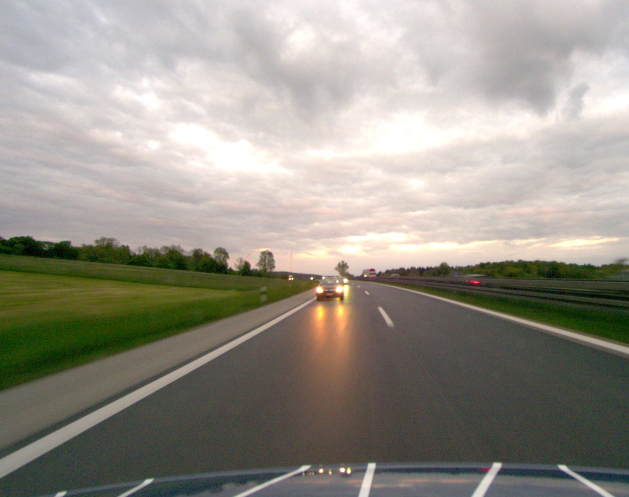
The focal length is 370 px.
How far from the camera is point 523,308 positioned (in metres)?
12.7

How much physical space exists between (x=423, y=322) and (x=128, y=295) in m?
22.9

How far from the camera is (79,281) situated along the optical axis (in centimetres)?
3716

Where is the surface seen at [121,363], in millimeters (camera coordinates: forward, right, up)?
(8111, -3813, -2370)

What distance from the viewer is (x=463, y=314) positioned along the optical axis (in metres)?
13.1

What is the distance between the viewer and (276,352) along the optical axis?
836 centimetres

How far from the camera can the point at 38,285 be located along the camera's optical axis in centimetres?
2991

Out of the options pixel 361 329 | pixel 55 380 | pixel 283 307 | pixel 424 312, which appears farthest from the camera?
pixel 283 307

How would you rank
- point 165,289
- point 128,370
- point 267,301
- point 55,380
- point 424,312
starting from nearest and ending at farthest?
point 55,380
point 128,370
point 424,312
point 267,301
point 165,289

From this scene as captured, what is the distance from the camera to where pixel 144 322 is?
13123 millimetres

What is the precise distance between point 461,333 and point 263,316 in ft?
30.4

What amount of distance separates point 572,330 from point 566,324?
1131 millimetres

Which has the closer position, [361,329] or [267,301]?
[361,329]

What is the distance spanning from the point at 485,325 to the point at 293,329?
19.5 feet

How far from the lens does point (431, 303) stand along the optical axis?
18.4 metres

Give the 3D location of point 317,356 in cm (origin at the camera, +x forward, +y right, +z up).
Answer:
(760, 12, -223)

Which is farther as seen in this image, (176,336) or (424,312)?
(424,312)

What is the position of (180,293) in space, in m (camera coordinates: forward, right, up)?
(33.23, -10.80, -3.91)

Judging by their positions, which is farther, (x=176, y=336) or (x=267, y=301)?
(x=267, y=301)

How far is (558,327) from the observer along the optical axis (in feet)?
29.5

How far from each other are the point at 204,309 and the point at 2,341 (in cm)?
774

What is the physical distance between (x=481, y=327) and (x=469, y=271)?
65.2m

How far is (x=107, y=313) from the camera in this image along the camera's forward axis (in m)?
19.6
